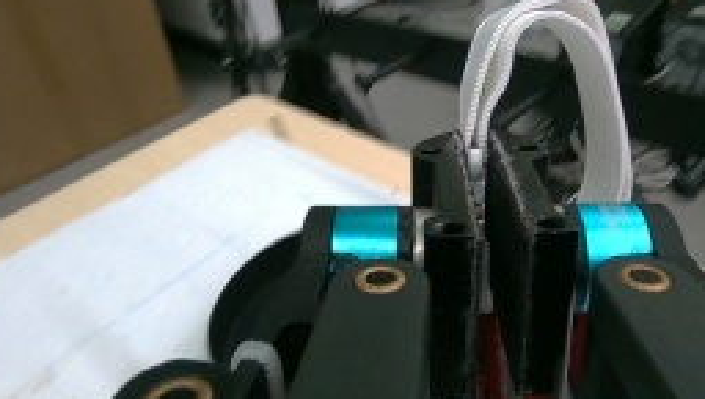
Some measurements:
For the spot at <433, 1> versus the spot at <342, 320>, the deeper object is the spot at <433, 1>.
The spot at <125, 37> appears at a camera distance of 1.858 metres.
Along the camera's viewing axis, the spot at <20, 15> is 1.665 metres out.
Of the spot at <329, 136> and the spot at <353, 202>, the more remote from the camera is the spot at <329, 136>.
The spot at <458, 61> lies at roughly 0.251 metres from the camera.
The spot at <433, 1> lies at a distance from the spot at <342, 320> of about 2.836 metres.
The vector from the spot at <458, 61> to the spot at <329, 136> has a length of 0.365 metres.
